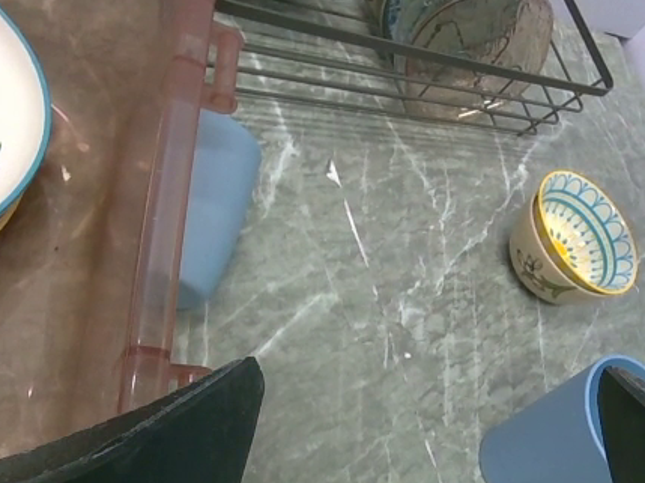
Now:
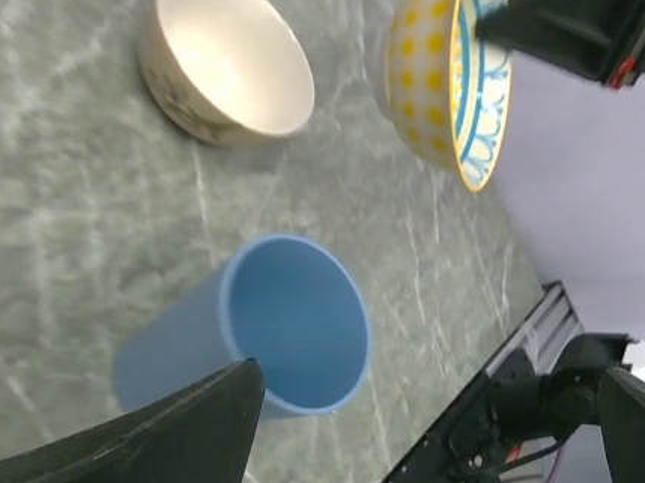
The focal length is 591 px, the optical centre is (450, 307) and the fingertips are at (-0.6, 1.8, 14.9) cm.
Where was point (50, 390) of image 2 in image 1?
[445, 454]
